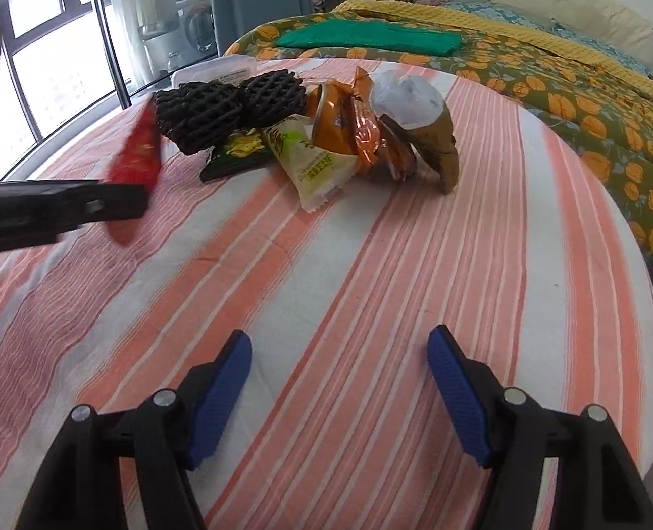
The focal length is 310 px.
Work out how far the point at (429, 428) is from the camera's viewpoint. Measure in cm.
9.6 cm
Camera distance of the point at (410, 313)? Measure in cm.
12.9 cm
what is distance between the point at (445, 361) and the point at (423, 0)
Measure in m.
2.315 m
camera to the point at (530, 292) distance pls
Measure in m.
0.128 m
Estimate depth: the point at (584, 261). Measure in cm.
13.6 cm
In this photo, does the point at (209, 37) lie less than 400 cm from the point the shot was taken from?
yes
